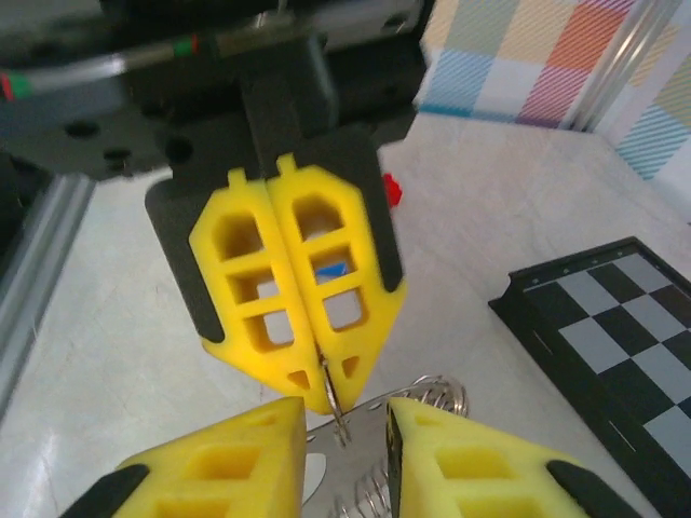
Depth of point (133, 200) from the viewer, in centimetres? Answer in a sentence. Along the camera's viewing axis, point (133, 200) is 39.2 cm out.
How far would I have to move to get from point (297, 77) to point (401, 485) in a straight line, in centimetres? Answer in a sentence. The distance separating point (297, 77) and point (401, 485) is roughly 8.4 cm.
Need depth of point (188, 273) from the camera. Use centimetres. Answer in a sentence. Looking through the camera, point (188, 273) is about 9.6 cm away.
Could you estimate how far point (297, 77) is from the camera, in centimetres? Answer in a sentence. Point (297, 77) has a depth from the camera of 9.2 cm.
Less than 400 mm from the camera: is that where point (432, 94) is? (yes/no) no
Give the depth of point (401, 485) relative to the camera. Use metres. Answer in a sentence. Point (401, 485) is at a depth of 0.075 m.
